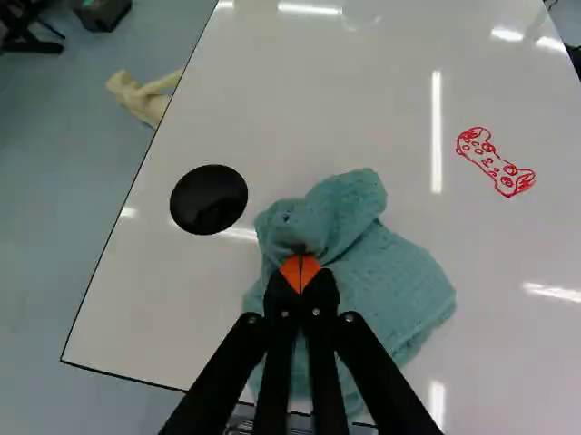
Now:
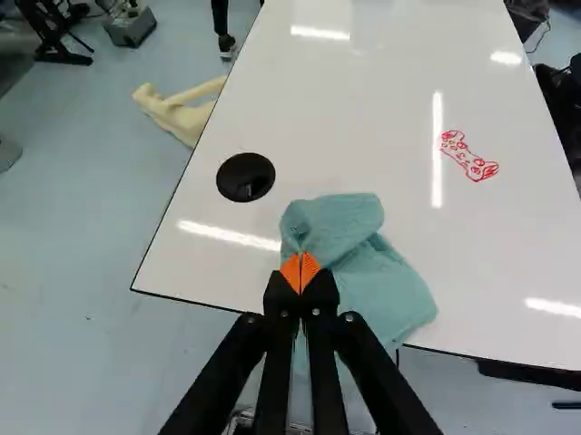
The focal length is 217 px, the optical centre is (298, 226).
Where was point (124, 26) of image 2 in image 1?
[95, 8]
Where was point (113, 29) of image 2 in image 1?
[84, 12]
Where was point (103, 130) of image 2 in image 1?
[77, 124]
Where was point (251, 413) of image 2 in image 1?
[249, 426]
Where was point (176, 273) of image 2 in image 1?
[117, 339]
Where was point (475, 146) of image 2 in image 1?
[504, 148]
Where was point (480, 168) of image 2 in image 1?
[512, 178]
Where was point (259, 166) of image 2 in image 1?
[226, 183]
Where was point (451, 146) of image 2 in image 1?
[475, 149]
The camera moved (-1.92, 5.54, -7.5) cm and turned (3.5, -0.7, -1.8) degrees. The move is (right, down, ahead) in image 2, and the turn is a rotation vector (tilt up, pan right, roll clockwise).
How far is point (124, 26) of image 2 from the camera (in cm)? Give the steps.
Same point in image 1: (95, 8)
Lens distortion: too large to triangulate
Estimated depth ≈ 156.4 cm
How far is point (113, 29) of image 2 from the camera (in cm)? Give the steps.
Same point in image 1: (84, 12)
Lens distortion: too large to triangulate
Estimated depth ≈ 159.0 cm
